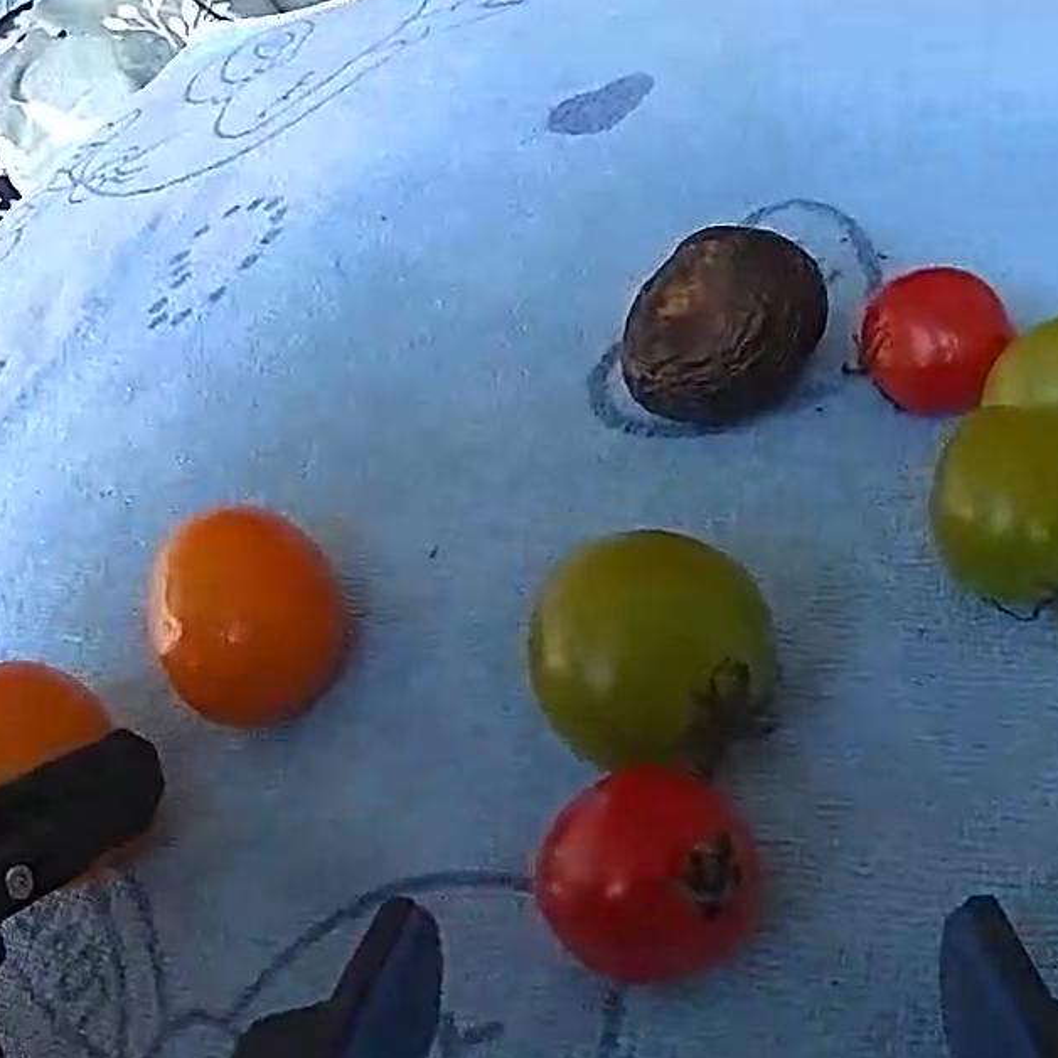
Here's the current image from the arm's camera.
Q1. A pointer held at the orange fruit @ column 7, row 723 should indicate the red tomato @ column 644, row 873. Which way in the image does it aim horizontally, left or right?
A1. right

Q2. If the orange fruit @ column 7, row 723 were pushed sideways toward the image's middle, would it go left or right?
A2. right

